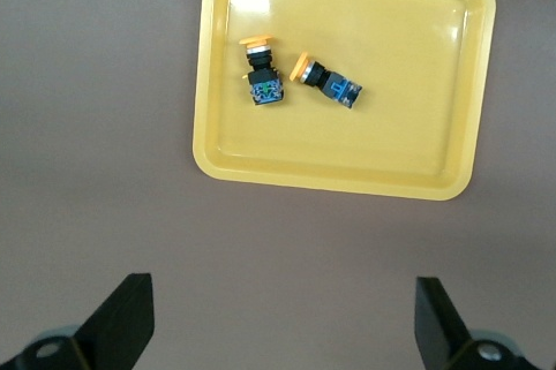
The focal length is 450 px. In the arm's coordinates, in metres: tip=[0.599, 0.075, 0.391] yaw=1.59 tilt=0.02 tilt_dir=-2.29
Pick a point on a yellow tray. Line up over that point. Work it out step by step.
Yellow tray: pixel (455, 76)
Where the gripper would land: (311, 139)
Error right in the picture ≈ 0.178 m
Error up in the picture ≈ 0.077 m
Picture right, in the arm's axes = (cos(yaw), sin(yaw)) = (cos(1.59), sin(1.59)) = (-0.019, 1.000)
Picture up, in the arm's axes = (-sin(yaw), cos(yaw)) = (-1.000, -0.019)
Move = error right · picture right + error up · picture up = 0.178 · (-0.019, 1.000) + 0.077 · (-1.000, -0.019) = (-0.080, 0.177) m
Goal = tip + move = (0.599, 0.075) + (-0.080, 0.177) = (0.519, 0.252) m
Length of the move = √((-0.080)² + 0.177²) = 0.194 m
Lined up before moving (within 0.02 m)? 0.194 ≥ 0.02, so no
